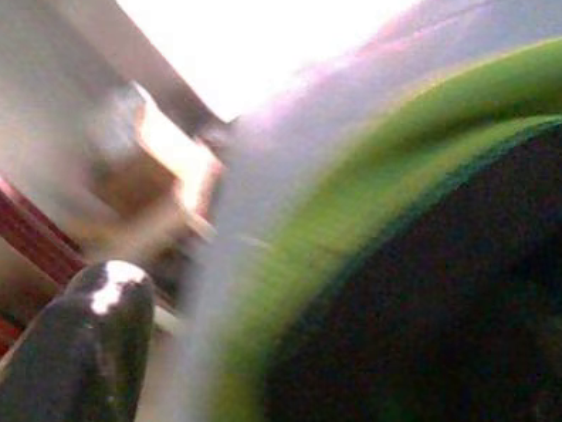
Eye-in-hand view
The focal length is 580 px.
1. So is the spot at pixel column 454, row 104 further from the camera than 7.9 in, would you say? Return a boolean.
False
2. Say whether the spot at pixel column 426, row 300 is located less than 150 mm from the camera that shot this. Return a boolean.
True
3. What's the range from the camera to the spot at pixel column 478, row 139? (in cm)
Around 8.6 cm.
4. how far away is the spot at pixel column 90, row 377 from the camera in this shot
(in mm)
That's 63 mm.
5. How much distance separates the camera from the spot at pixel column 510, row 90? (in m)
Close to 0.090 m.
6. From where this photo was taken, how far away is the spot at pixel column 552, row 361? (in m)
Looks like 0.068 m.
